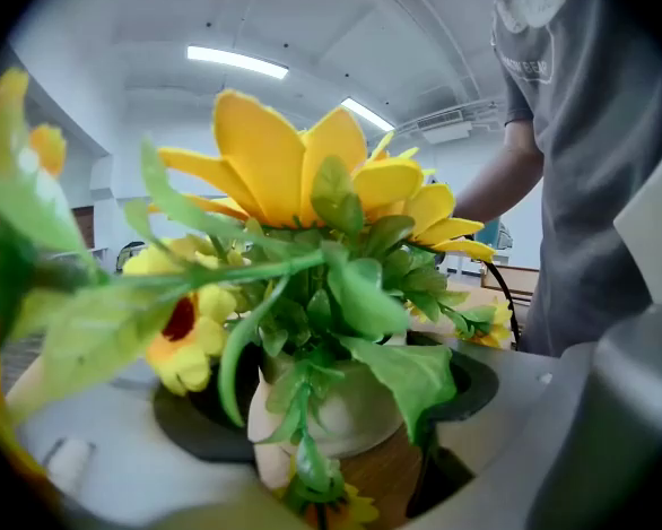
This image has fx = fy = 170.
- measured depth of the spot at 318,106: 2.48 m
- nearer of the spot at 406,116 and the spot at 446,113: The spot at 446,113
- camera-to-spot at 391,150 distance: 3.87 m
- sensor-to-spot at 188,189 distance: 2.10 m
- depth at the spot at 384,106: 2.47 m
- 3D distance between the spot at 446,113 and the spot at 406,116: 0.95 m
